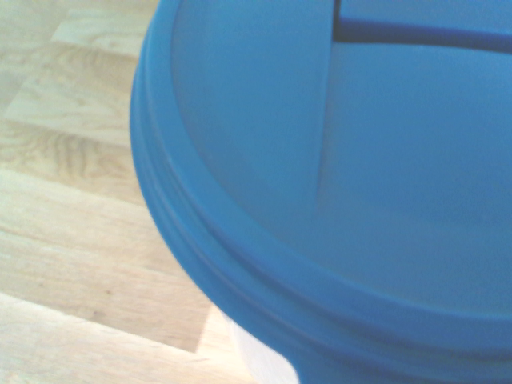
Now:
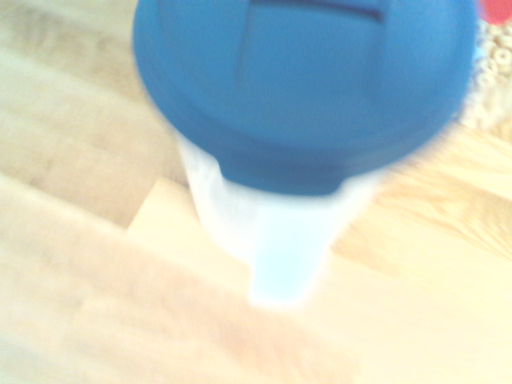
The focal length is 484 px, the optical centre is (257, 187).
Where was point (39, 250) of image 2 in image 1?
out of view
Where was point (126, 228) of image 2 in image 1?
[194, 351]
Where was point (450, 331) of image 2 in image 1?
out of view
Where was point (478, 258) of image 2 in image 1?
out of view
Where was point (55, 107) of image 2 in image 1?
[105, 234]
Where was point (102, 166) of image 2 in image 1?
[160, 289]
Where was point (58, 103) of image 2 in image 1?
[108, 230]
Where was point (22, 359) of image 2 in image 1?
out of view
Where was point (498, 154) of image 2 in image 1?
out of view
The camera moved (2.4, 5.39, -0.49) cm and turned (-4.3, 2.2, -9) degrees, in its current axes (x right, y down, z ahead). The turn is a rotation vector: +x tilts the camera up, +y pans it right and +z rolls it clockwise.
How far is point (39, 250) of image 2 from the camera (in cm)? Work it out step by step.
Same point in image 1: out of view, so can't triangulate
Depth by eye ≈ 36.5 cm
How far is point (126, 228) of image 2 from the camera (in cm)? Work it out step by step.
Same point in image 1: (194, 351)
Lens distortion: small
Corrected for the turn = (194, 351) rotated by (4.3, -2.2, 9) degrees = (155, 299)
Shift in y = 299 − 228 = 71 px
Pixels from centre = 299 − 187 = 112 px
Depth = (focal length × move down − pixels from centre × move ahead) / shift = (484 × 5.39 − 112 × (-0.49)) / 71 = (2608.76 − (-54.88)) / 71 = 2663.64 / 71 = 37.5 cm
